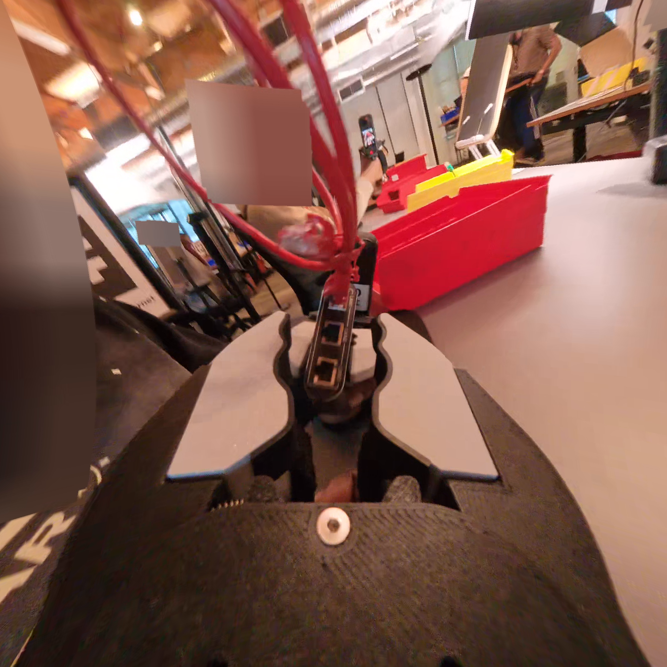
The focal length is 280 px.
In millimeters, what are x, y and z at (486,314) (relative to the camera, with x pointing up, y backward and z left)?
(25, -361, -197)

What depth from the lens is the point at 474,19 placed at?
623 millimetres

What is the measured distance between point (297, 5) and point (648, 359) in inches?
12.59

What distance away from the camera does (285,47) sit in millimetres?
3517

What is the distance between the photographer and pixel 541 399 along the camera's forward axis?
23.2cm

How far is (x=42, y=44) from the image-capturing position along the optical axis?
2621mm

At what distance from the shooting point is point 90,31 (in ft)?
10.263

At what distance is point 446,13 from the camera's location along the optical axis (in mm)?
4705

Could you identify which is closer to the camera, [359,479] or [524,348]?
[359,479]

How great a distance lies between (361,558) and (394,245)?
61.4cm

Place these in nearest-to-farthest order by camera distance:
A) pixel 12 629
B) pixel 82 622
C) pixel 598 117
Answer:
1. pixel 82 622
2. pixel 12 629
3. pixel 598 117

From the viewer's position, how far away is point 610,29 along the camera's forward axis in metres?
1.752

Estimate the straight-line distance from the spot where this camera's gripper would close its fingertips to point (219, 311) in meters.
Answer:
2.651

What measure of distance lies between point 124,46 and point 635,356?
18.841 ft

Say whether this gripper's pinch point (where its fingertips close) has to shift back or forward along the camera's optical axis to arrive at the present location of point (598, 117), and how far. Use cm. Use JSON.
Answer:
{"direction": "forward", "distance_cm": 177.8}

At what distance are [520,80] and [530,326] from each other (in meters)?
4.506

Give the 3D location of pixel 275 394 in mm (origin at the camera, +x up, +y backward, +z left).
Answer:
(-18, -82, 17)

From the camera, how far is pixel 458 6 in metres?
4.555

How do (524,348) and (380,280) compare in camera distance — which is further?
(380,280)

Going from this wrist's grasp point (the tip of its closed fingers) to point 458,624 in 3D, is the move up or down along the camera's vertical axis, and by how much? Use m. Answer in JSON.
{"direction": "down", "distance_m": 0.049}

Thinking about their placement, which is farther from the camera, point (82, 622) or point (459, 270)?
point (459, 270)

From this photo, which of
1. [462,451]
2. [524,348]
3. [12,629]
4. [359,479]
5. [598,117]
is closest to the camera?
[462,451]

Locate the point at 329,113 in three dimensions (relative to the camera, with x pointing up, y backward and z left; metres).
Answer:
(0.066, -0.084, 0.001)

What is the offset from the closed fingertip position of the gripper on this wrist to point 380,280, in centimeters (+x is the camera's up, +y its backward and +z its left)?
(6.9, -26.3, -6.9)

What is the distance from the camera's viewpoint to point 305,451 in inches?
11.20

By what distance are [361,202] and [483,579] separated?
1.081 metres

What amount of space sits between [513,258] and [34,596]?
1.943 ft
